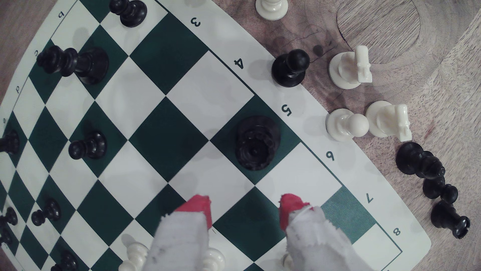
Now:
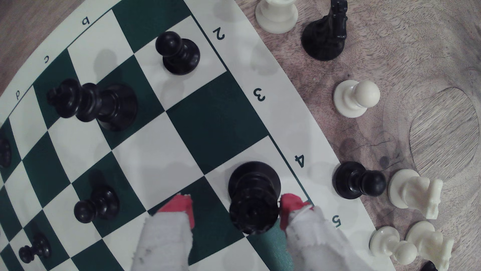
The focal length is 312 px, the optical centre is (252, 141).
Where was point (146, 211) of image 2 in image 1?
[128, 140]
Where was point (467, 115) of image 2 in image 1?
[399, 0]
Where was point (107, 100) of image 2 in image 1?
[83, 60]
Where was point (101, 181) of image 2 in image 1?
[91, 129]
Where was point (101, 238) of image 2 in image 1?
[97, 178]
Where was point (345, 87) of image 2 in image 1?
out of view
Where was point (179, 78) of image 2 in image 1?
[134, 29]
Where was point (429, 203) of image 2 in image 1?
[358, 67]
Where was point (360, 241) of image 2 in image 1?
[317, 126]
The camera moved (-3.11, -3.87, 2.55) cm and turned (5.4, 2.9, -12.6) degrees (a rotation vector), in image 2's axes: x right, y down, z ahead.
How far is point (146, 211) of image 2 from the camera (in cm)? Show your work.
Same point in image 1: (128, 140)
Lens distortion: too large to triangulate
Estimated depth ≈ 15.0 cm
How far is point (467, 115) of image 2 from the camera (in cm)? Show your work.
Same point in image 1: (399, 0)
Lens distortion: too large to triangulate
Estimated depth ≈ 14.8 cm
